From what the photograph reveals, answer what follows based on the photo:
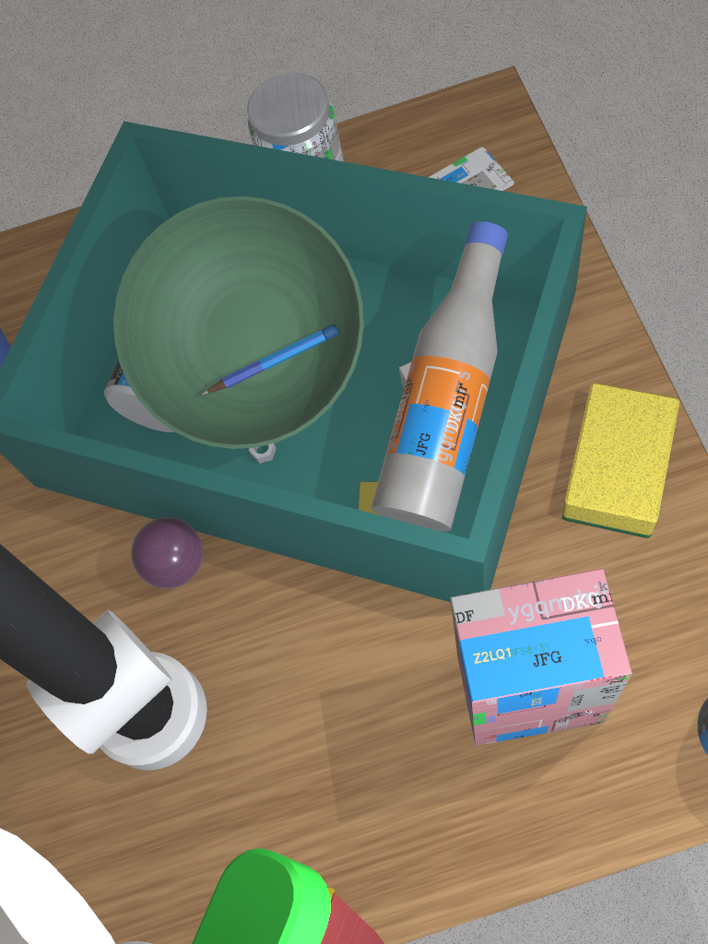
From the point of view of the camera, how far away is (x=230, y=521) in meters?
0.805

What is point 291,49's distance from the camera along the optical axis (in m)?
2.335

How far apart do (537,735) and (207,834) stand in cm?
25.4

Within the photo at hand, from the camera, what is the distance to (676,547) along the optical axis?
0.812m

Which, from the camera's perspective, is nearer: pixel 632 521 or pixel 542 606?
pixel 542 606

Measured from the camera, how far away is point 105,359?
938 millimetres

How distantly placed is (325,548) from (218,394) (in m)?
0.164

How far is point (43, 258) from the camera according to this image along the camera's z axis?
998 millimetres

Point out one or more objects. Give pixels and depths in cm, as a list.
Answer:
- ball (167,552): 80.3 cm
- bowl (235,316): 85.8 cm

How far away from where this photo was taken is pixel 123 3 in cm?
245.6

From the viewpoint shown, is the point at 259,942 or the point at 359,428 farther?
the point at 359,428

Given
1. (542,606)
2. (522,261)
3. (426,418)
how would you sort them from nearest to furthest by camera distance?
(542,606) < (426,418) < (522,261)

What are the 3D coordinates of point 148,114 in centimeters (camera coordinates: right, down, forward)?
(-45.4, -79.1, 230.9)

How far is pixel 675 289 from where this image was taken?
197.8cm

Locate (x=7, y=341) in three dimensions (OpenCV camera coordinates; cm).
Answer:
(-31.7, -11.9, 95.4)

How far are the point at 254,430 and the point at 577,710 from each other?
32.5cm

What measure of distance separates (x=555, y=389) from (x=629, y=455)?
0.333 ft

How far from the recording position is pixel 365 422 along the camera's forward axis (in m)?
0.884
